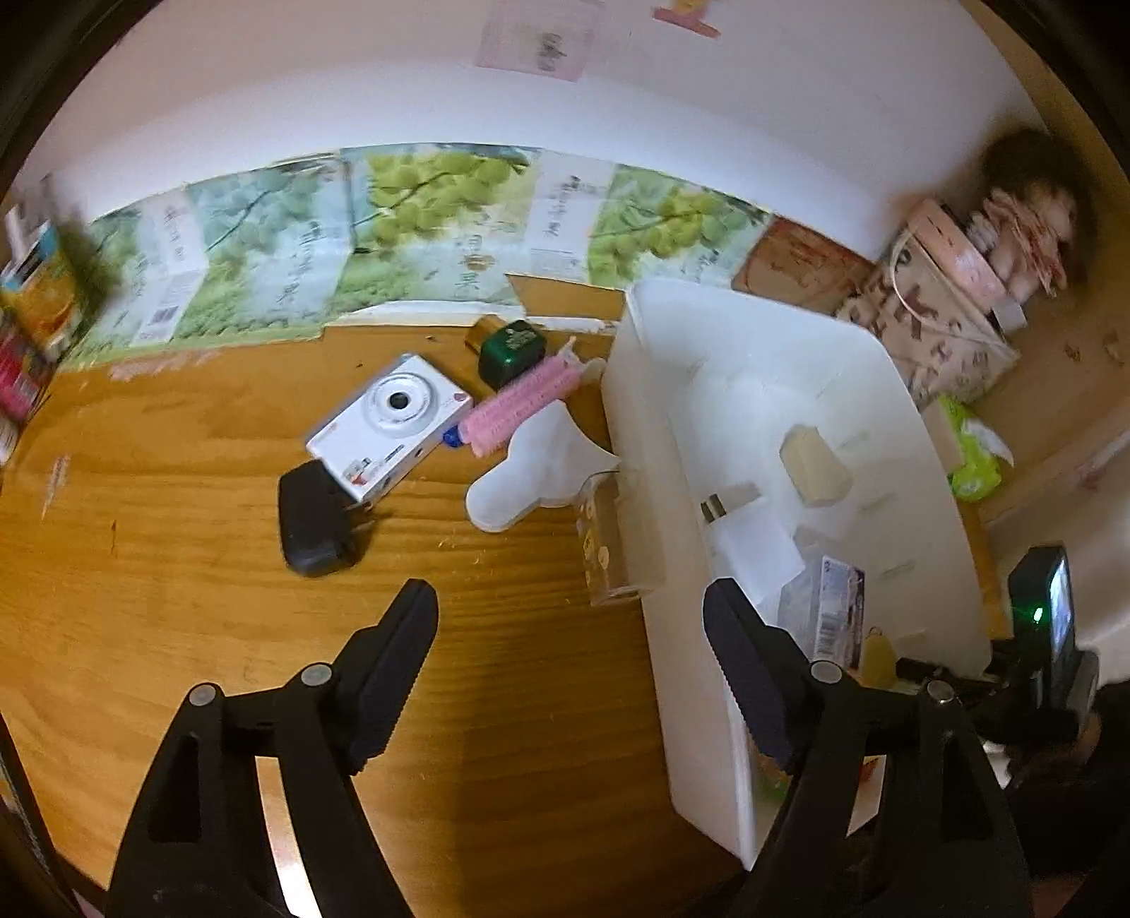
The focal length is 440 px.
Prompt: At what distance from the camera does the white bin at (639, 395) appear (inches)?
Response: around 8.6 in

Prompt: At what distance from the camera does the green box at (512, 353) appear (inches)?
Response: around 9.8 in

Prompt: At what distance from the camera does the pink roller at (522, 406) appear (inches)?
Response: around 9.9 in

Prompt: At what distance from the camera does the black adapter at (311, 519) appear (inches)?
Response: around 7.5 in

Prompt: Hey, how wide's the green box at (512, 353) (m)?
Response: around 0.040 m

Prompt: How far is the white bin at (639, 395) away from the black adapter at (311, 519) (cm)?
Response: around 18.0 cm

